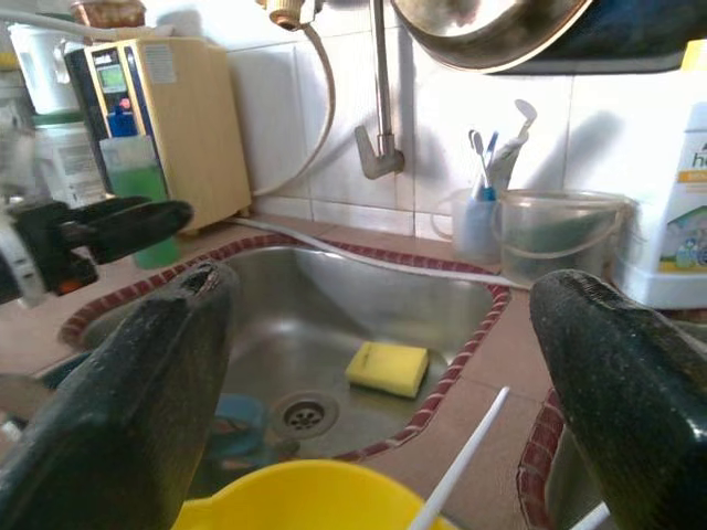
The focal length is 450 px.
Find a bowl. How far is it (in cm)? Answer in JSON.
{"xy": [309, 498], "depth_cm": 18.8}
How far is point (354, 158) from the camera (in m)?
0.66
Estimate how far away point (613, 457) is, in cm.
7.0
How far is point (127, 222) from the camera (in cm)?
28.3
